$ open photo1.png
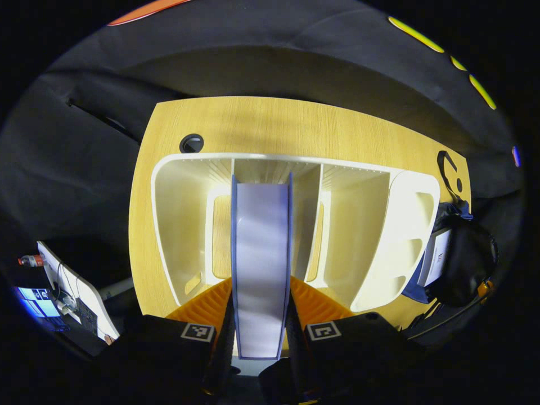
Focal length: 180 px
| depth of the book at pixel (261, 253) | 118 mm |
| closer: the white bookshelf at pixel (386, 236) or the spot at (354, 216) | the white bookshelf at pixel (386, 236) |
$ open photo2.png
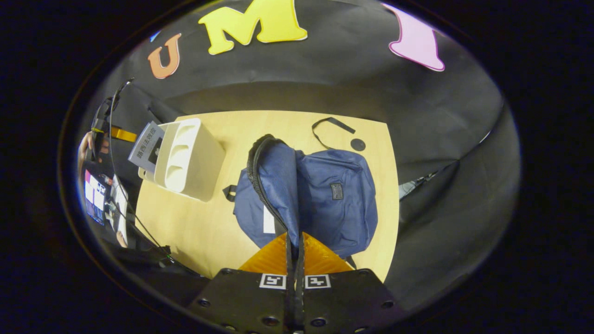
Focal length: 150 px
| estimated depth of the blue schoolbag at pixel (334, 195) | 388 mm |
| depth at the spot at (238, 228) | 404 mm |
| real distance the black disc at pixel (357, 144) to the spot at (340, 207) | 267 mm |
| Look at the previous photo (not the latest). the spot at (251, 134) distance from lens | 373 mm |
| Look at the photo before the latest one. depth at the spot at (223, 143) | 370 mm |
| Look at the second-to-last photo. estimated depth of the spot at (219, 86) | 338 mm |
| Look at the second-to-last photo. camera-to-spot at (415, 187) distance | 171 mm |
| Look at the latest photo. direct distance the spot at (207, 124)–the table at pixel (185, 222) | 532 mm |
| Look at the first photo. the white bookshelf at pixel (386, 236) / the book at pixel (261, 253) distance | 165 mm |
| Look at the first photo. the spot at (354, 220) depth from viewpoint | 252 mm |
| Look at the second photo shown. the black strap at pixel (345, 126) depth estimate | 537 mm |
